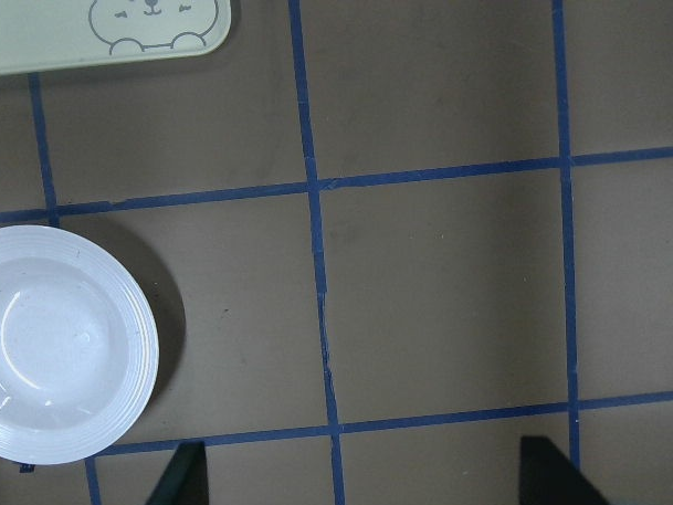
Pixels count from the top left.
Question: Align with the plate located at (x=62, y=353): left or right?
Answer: left

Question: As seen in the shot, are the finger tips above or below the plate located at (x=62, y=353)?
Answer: below

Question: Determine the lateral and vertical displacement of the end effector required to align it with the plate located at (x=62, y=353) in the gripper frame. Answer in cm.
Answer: left: 26.1; down: 6.3

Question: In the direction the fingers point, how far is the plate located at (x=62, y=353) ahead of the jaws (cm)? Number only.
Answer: 32.5

